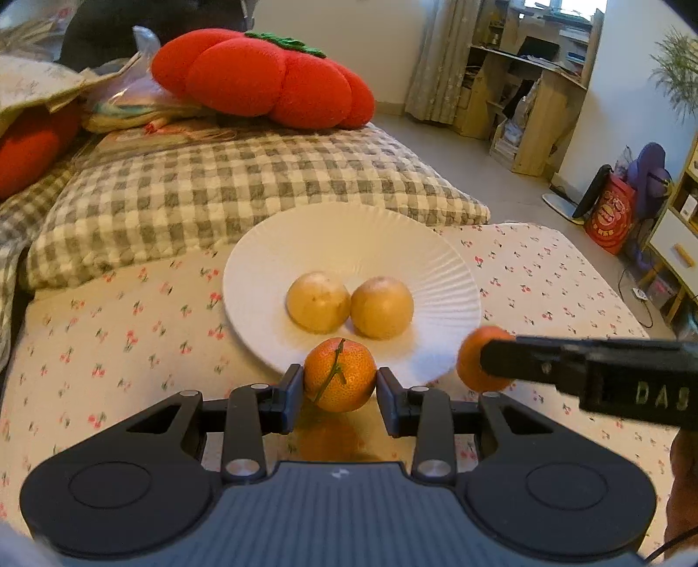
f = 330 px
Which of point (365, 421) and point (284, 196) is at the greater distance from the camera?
Point (284, 196).
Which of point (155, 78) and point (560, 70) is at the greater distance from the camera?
Point (560, 70).
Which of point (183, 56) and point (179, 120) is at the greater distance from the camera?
Point (179, 120).
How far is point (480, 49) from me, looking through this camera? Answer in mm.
1556 millimeters.
